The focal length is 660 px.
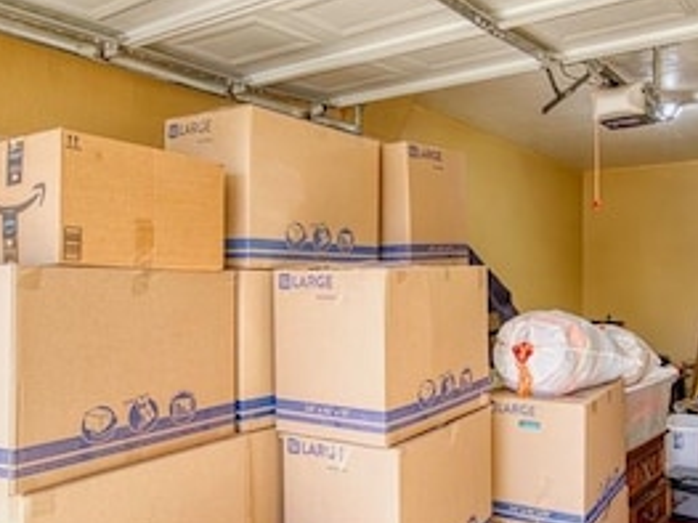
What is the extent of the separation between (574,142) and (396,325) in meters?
3.51

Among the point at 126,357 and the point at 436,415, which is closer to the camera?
the point at 126,357

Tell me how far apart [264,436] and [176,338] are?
424 mm

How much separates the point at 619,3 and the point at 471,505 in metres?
1.67

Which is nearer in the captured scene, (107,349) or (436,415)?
(107,349)

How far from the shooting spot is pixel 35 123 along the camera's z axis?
2417 millimetres

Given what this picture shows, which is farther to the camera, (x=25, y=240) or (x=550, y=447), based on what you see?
(x=550, y=447)

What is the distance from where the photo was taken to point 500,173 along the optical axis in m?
4.73

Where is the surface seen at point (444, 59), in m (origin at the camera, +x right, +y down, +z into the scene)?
(0.40, -0.81, 2.67)

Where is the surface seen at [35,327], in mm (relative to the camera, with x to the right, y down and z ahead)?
(-657, 144, 1475)

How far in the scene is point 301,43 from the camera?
2518 mm

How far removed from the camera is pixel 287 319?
1.99 meters

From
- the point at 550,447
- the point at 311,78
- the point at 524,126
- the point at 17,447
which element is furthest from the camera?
the point at 524,126

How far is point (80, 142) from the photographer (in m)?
1.65

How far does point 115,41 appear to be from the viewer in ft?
8.04

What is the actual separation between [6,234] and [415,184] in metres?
1.47

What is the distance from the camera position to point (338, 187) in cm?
241

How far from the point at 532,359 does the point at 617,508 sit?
75cm

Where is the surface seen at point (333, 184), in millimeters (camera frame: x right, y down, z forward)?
(-42, -272, 2386)

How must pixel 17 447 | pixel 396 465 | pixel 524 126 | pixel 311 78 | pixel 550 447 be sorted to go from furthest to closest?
1. pixel 524 126
2. pixel 311 78
3. pixel 550 447
4. pixel 396 465
5. pixel 17 447

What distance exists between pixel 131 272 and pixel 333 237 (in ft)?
2.81

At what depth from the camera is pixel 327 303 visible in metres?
1.89

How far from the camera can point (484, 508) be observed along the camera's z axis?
2187mm
